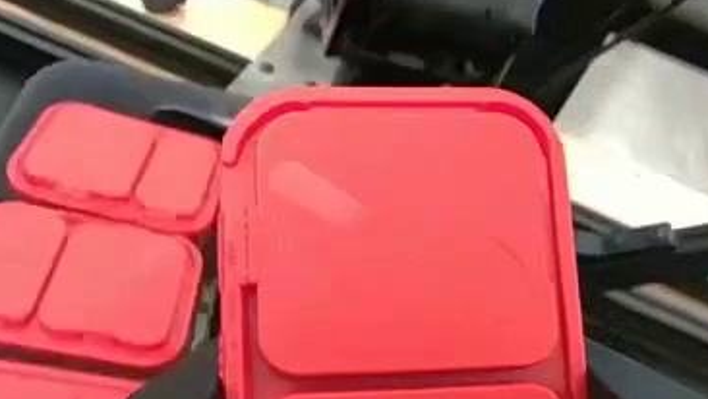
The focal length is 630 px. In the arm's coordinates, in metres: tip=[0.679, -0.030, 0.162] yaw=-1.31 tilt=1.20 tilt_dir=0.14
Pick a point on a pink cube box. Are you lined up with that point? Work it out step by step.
Pink cube box: pixel (387, 332)
Where the gripper would land if it went straight down: (393, 359)
Error right in the image ≈ -0.011 m
Error up in the image ≈ -0.018 m, ignoring height (the point only appears above the landing spot because of the viewpoint)
Image right, in the arm's axes = (cos(yaw), sin(yaw)) = (cos(-1.31), sin(-1.31)) = (0.258, -0.966)
Image up, in the arm's axes = (-sin(yaw), cos(yaw)) = (0.966, 0.258)
Move = error right × image right + error up × image up = -0.011 × (0.258, -0.966) + (-0.018) × (0.966, 0.258) = (-0.020, 0.006) m
Target = tip + move = (0.679, -0.030) + (-0.020, 0.006) = (0.659, -0.024) m
Length of the move = √((-0.020)² + 0.006²) = 0.021 m
Lined up (within 0.02 m)? 0.021 ≥ 0.02, so no
